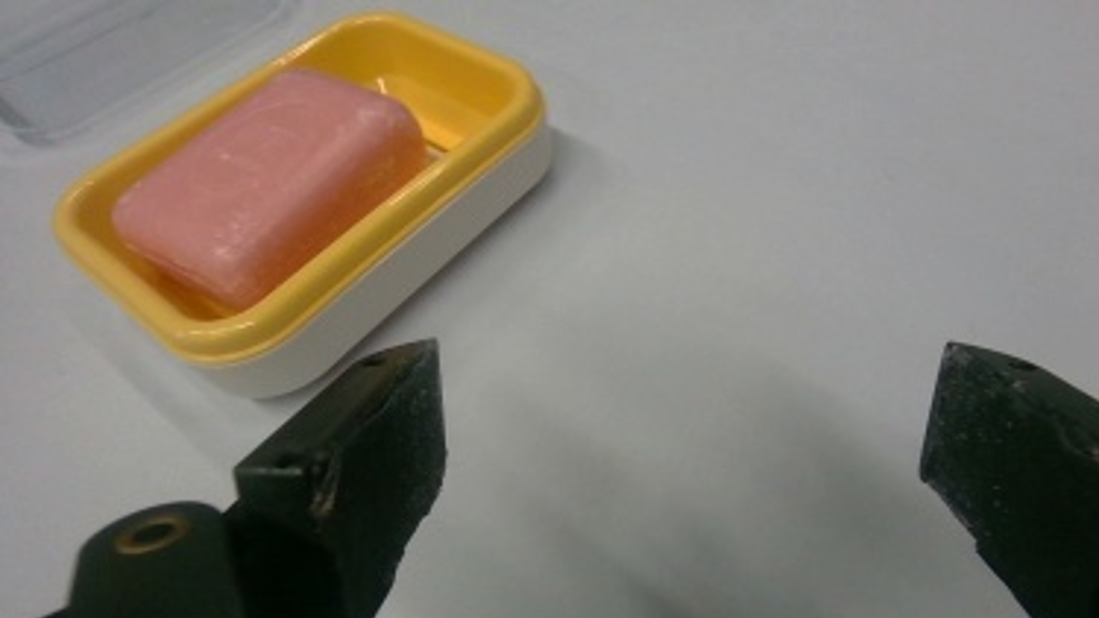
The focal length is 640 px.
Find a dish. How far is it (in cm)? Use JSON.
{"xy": [215, 341], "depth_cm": 15.1}
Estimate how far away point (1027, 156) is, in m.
0.221
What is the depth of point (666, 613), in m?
0.146
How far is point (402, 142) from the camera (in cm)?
18.8
